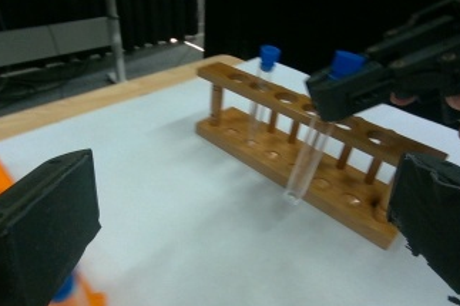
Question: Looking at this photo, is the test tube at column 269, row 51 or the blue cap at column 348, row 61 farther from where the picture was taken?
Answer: The test tube.

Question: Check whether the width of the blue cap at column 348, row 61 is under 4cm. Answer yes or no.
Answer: Yes.

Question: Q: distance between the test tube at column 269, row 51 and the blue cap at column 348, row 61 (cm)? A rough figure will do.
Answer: About 11cm.

